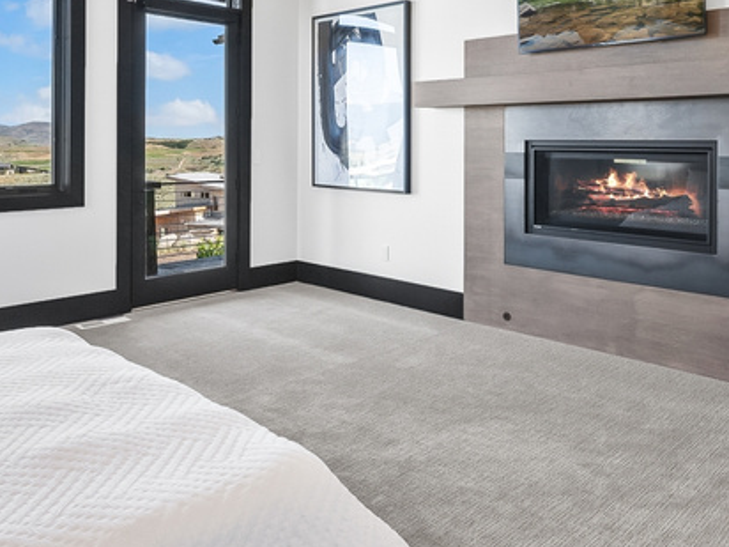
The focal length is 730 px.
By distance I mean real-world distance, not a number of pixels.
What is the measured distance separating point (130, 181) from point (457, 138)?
2201 millimetres

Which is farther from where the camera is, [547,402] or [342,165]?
[342,165]

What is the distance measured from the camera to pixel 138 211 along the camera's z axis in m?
5.14

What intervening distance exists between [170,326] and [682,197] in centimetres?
314

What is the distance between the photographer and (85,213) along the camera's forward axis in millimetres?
4875

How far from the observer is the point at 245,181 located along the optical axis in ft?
18.5

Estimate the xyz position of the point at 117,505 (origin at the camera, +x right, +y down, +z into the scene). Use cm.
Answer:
(-42, 39, 141)

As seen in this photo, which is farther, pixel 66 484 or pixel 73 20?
pixel 73 20

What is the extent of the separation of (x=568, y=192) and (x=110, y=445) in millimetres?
3265

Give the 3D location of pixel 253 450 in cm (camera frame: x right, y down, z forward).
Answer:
(-22, 35, 163)

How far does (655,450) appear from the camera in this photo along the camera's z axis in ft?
9.40

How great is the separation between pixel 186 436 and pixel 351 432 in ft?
4.98

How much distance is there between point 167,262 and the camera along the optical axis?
5465mm

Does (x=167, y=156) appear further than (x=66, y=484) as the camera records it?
Yes

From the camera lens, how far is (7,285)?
182 inches

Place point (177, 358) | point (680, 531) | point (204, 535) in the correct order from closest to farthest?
point (204, 535), point (680, 531), point (177, 358)

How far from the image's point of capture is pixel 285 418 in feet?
10.8

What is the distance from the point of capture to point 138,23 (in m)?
4.93

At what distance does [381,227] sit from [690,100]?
8.02 feet

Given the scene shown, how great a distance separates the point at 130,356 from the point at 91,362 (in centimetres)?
203

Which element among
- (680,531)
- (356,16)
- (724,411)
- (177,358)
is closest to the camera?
(680,531)

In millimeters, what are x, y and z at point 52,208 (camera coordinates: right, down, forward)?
(-1897, -451, 4736)

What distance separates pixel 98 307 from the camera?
5007 millimetres
